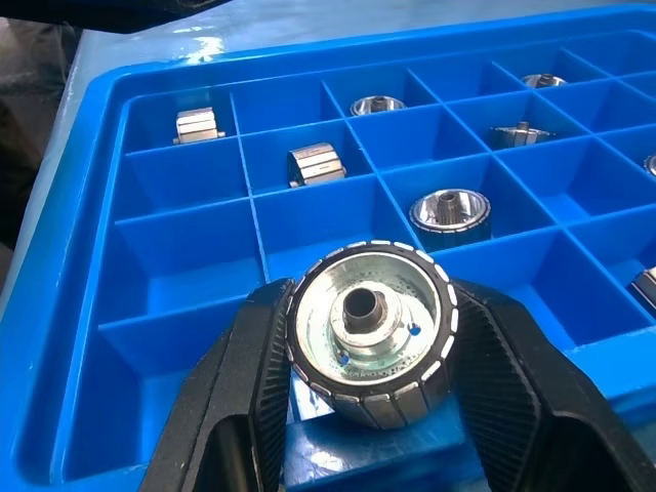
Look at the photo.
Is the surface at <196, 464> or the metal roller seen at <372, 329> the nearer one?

the surface at <196, 464>

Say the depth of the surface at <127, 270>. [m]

0.154 m

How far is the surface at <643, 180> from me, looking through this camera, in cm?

16.9 cm

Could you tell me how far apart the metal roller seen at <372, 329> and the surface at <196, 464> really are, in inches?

1.6 in

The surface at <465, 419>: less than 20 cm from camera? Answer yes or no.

yes

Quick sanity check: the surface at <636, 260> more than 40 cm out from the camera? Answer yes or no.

no

